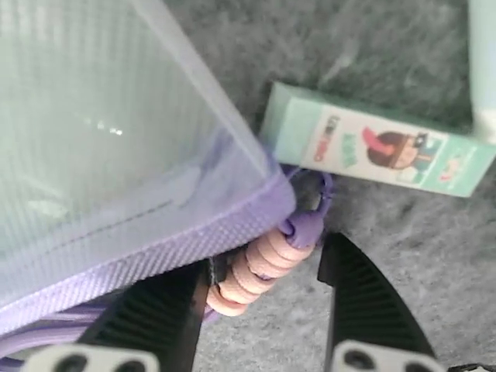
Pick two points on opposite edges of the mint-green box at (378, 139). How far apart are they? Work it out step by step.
Real span ≈ 1.9 cm
Endpoints: (369, 179), (386, 110)
Span in pixels = √((386 - 369)² + (179 - 110)²) = 71 px
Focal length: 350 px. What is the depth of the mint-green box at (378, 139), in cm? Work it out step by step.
Depth = focal length · real span / span in pixels = 350 · 1.9 / 71 = 9.4 cm
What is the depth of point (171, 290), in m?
0.099
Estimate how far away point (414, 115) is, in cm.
10.1
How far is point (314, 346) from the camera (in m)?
0.160
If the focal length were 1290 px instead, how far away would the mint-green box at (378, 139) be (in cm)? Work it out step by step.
Depth = focal length · real span / span in pixels = 1290 · 1.9 / 71 = 34.5 cm
